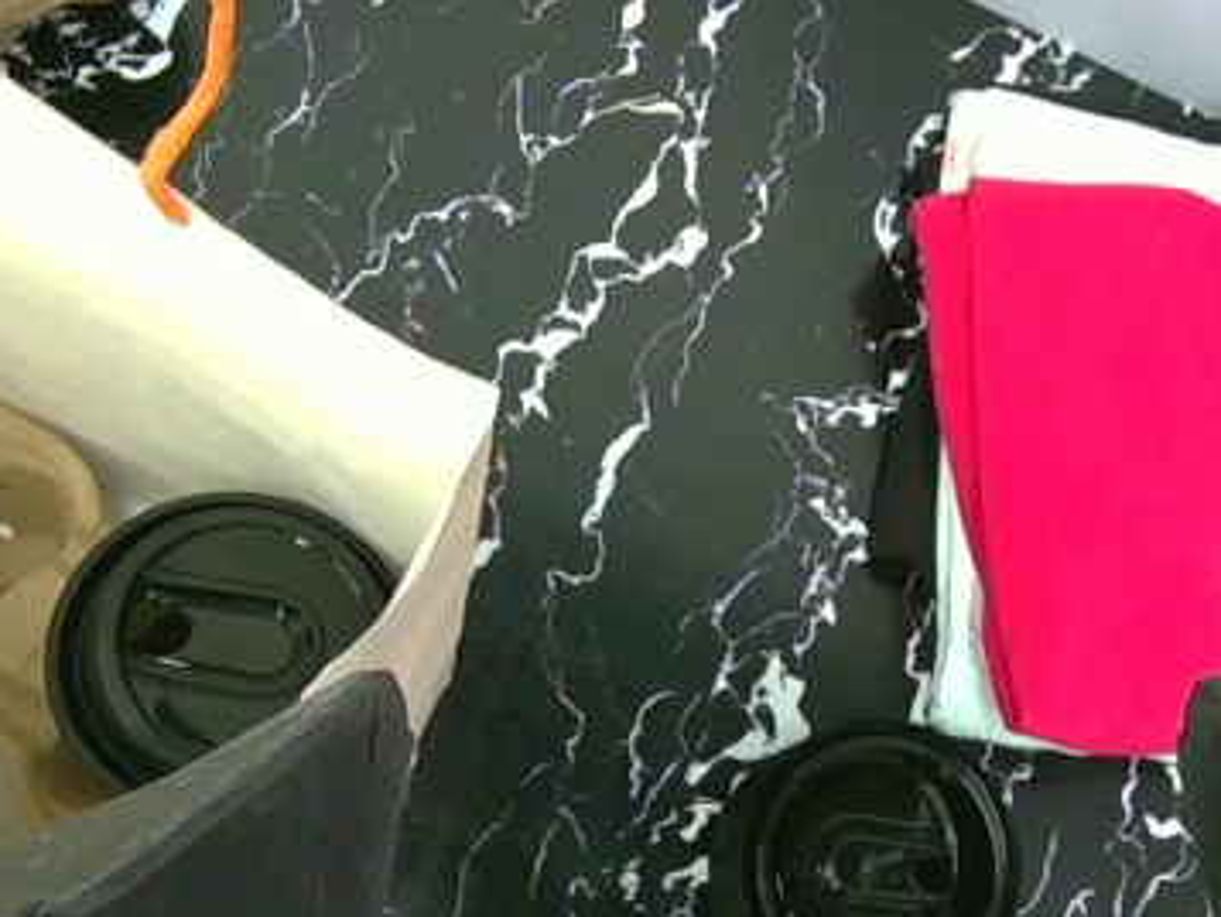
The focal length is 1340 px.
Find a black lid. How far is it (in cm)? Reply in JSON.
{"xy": [196, 621], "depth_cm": 33.2}
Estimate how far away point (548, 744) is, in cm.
47.1
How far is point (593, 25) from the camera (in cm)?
56.5
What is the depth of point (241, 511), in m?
0.34
